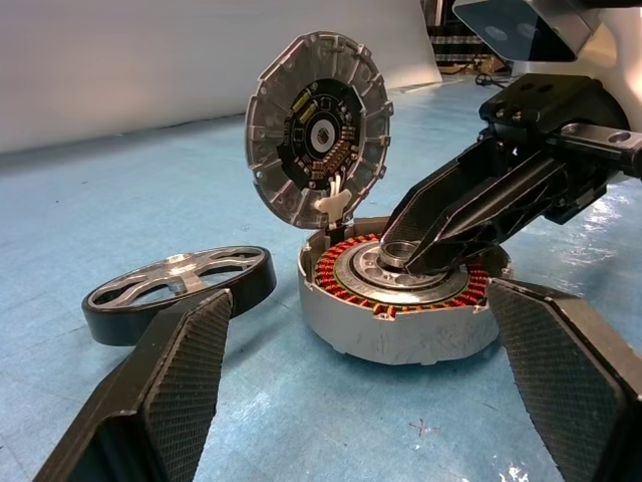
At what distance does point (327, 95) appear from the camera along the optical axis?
182 millimetres

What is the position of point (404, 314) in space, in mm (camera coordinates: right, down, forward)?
(29, 23, 136)

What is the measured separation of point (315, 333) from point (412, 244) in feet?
0.198

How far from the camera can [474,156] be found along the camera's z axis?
0.582 feet

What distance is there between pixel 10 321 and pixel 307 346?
0.483ft

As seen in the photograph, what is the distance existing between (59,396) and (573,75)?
0.235 m

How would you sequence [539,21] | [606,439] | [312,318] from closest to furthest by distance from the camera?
[606,439]
[539,21]
[312,318]

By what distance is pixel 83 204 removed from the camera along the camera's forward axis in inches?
12.91

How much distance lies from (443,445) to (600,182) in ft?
0.392

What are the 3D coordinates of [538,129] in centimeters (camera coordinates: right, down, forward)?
(8.1, -4.5, 14.4)

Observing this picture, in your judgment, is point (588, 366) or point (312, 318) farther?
point (312, 318)

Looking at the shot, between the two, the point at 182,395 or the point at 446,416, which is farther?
the point at 446,416

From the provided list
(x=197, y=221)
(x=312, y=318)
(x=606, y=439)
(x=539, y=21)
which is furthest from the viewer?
(x=197, y=221)

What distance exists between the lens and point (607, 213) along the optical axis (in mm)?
293

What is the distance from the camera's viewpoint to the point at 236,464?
0.124 m

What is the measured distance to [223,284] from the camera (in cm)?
14.9

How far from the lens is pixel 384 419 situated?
0.453ft

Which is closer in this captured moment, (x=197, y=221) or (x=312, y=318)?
(x=312, y=318)

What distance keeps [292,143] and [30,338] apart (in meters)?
0.150

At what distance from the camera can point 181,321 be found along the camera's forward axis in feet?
0.263

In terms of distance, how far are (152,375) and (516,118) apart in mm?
154

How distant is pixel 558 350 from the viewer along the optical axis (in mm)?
73

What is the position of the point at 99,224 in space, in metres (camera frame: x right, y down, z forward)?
(-0.165, -0.018, 0.290)
